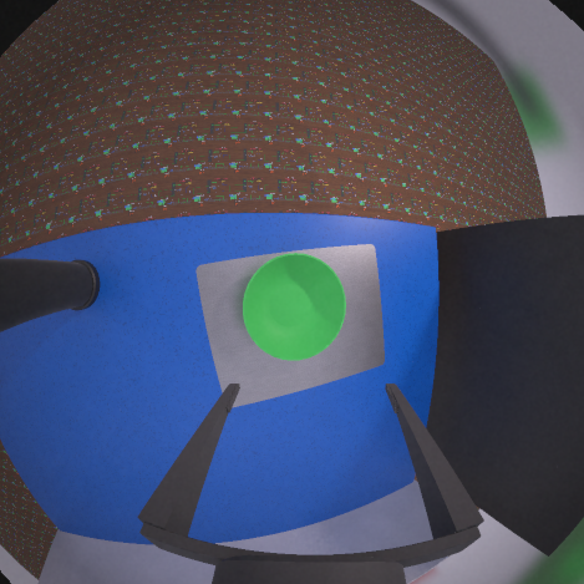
What's the straight distance from the bowl at column 294, row 306 over to the point at column 394, row 357? Roughly is fine. Spell it out.
twenty-eight centimetres

distance camera the bowl at column 294, row 306
Roughly is fine. Spell it out.
forty-five centimetres

Between the point at column 252, row 526 and the point at column 394, row 108, which is further from where the shot was taken?
the point at column 394, row 108

